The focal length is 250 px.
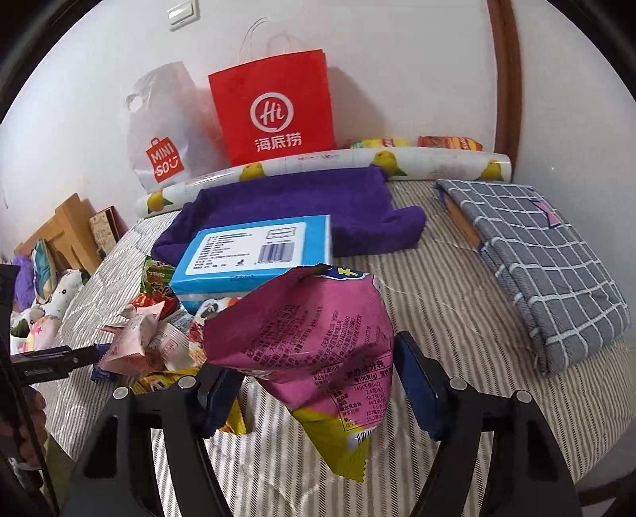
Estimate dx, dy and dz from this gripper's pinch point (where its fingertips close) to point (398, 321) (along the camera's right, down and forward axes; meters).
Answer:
(0.068, 0.010, 0.083)

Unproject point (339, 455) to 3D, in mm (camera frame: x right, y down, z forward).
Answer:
(7, 79, 83)

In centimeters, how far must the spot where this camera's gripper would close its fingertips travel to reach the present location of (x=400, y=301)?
12.5

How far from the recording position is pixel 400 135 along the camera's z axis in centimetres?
51.9

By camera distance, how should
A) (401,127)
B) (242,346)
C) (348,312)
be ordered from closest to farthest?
(242,346) < (348,312) < (401,127)

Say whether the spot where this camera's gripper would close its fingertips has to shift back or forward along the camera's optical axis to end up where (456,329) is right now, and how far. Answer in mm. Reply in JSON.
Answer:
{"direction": "forward", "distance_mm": 65}

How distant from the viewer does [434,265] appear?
0.857ft

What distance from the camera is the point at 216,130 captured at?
449 millimetres

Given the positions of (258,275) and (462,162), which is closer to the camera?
(258,275)

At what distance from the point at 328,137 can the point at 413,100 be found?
0.844 ft

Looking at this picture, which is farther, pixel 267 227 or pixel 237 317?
pixel 267 227

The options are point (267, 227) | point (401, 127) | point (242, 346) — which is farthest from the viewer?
point (401, 127)

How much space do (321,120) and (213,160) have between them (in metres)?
0.25

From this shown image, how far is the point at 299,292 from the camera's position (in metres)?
0.09

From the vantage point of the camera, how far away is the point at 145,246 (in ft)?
1.25

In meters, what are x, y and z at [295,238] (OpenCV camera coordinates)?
(-0.025, -0.029, 0.219)

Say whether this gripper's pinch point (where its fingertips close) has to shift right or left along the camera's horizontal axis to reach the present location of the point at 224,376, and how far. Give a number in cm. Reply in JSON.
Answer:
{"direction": "left", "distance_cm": 3.7}

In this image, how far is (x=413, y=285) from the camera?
242 millimetres

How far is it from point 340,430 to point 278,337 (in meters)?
0.05

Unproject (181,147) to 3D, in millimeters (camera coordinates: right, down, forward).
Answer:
(-294, -255, 400)

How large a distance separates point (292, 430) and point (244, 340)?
127mm

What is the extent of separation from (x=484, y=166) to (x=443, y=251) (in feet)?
0.93

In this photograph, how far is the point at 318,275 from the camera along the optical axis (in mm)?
100

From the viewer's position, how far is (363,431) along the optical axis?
83mm

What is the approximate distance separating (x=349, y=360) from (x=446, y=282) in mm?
201

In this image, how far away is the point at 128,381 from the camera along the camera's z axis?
0.18 metres

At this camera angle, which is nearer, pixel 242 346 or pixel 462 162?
pixel 242 346
